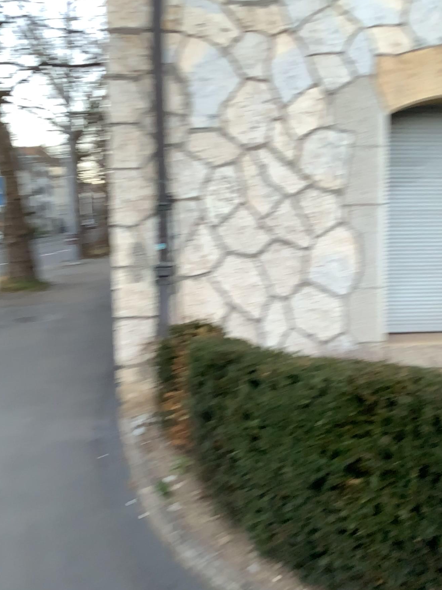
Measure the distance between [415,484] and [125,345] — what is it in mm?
2676

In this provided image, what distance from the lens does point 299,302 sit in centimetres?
424

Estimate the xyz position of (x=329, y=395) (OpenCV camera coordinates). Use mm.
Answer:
(401, 371, 1963)

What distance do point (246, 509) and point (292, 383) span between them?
1.81 ft

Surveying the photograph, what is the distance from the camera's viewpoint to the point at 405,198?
4.66m

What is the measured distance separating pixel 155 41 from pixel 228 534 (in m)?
3.33

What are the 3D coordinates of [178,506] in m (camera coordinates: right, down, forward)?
(-0.22, 1.08, 2.74)

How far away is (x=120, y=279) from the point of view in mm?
3991

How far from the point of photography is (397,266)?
4.74m

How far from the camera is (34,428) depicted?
4188mm

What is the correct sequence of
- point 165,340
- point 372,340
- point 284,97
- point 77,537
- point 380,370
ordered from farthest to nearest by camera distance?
1. point 372,340
2. point 284,97
3. point 165,340
4. point 77,537
5. point 380,370

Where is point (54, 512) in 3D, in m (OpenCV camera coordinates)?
(-0.91, 1.18, 2.93)

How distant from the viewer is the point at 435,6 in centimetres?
414

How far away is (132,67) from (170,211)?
3.49 ft

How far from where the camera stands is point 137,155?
390 cm

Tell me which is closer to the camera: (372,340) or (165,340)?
(165,340)

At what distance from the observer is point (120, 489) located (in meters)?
3.11

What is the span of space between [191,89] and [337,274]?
1818 millimetres

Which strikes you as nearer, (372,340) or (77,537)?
(77,537)

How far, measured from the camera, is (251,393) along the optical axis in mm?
2162

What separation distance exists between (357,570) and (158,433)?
1560mm

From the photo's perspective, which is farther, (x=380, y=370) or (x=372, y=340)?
(x=372, y=340)

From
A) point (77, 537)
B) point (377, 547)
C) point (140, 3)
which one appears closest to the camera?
point (377, 547)
